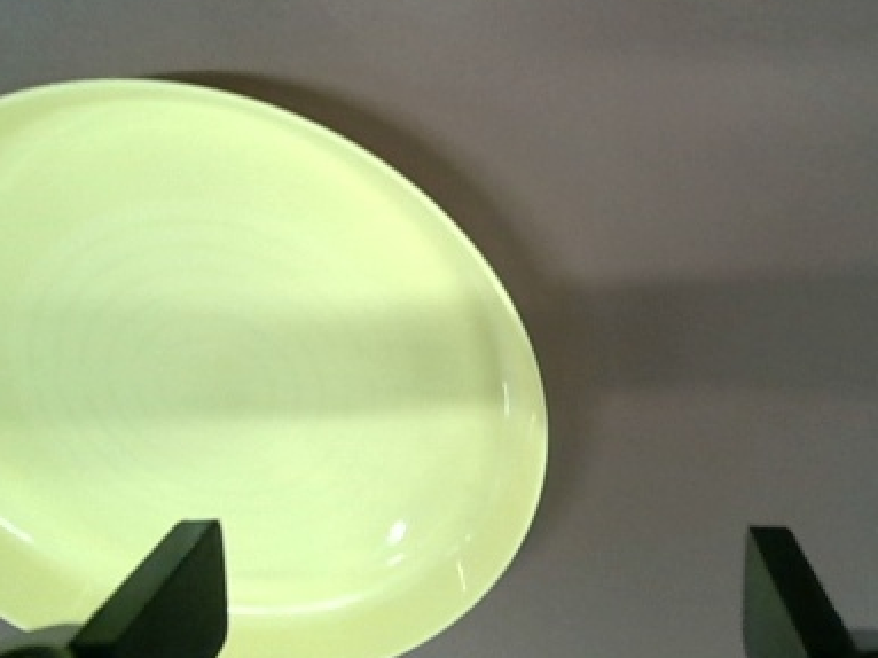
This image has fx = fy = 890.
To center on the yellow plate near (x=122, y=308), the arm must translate left.
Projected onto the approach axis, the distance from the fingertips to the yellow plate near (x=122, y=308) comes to 75 millimetres.
